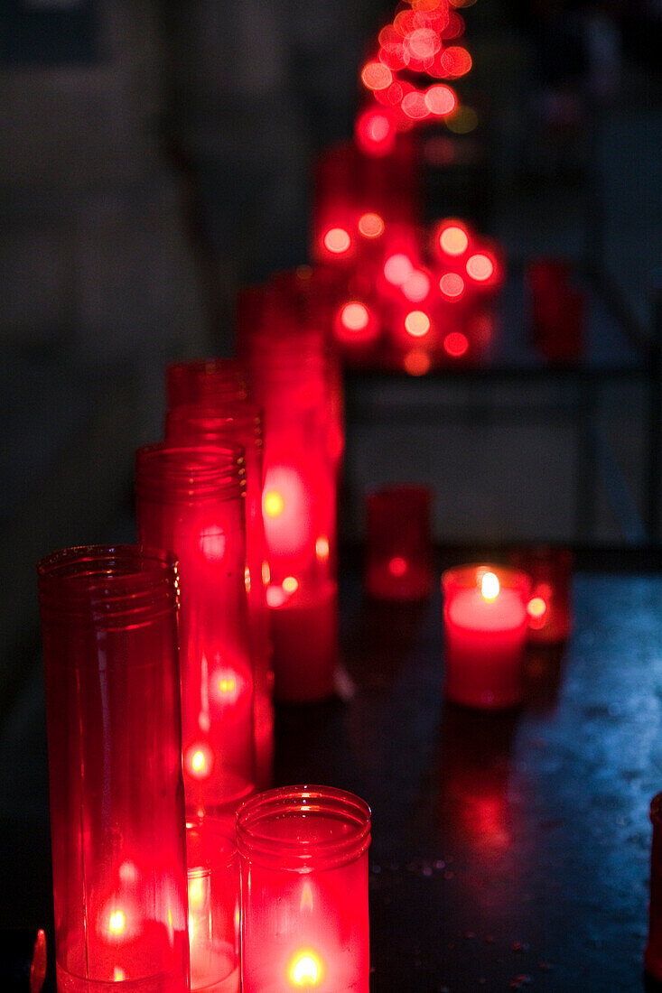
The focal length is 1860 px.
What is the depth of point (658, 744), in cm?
108.2
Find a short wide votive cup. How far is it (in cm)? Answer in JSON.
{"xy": [484, 635], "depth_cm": 112.4}
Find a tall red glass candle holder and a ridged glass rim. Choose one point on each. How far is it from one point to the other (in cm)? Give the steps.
Tall red glass candle holder: at (253, 445), depth ~ 96.1 cm
Ridged glass rim: at (108, 583), depth ~ 73.2 cm
Difference in the image plane ~ 7.7 cm
Depth difference = 96.1 - 73.2 = 22.9 cm
Distance = sqrt(difference in the image plane**2 + depth difference**2) = sqrt(7.7**2 + 22.9**2) = 24.2 cm
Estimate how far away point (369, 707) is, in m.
1.136
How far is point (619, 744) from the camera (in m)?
1.085
